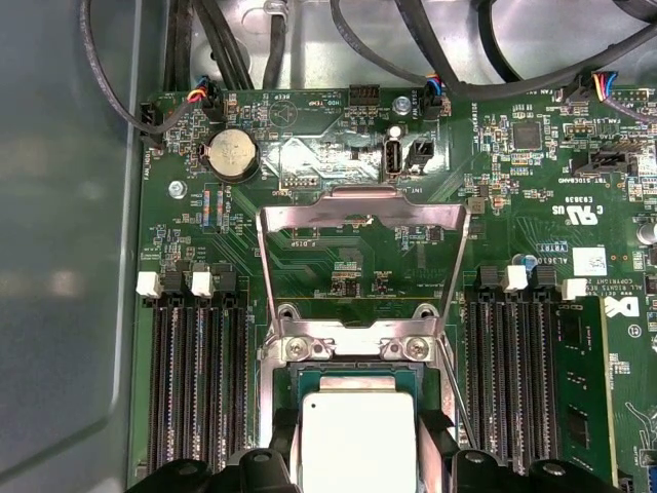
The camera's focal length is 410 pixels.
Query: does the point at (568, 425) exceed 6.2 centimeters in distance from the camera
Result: yes
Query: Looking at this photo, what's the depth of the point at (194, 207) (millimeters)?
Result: Its depth is about 170 millimeters.
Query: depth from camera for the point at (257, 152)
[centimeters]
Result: The depth is 16.8 centimeters.
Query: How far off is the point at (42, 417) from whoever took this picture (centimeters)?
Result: Roughly 11.8 centimeters from the viewpoint.
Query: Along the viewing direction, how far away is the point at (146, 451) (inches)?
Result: Estimated at 6.2 inches.
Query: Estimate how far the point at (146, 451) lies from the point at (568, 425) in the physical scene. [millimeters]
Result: Looks like 159 millimeters.
